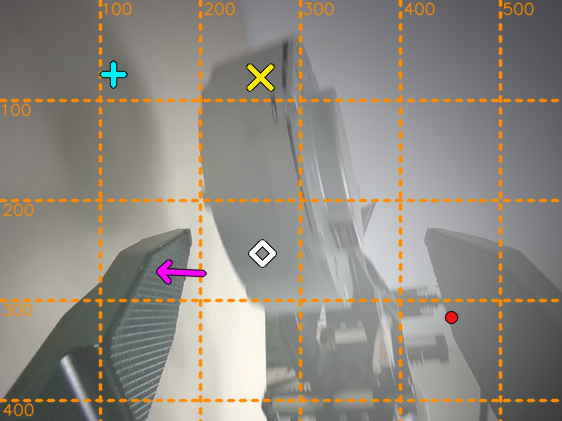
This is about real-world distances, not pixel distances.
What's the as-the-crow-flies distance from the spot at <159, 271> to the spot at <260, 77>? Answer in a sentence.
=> The distance separating the spot at <159, 271> and the spot at <260, 77> is roughly 55 mm.
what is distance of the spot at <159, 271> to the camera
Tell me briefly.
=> The spot at <159, 271> is at a depth of 78 mm.
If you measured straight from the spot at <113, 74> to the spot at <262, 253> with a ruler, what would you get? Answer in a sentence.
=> Measured point to point, the spot at <113, 74> and the spot at <262, 253> are 134 mm apart.
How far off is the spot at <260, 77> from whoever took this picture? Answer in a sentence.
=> Measured from the camera, the spot at <260, 77> is 91 mm away.
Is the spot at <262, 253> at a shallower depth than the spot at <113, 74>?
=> yep
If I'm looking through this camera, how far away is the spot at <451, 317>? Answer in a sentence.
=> The range from the camera to the spot at <451, 317> is 90 mm.
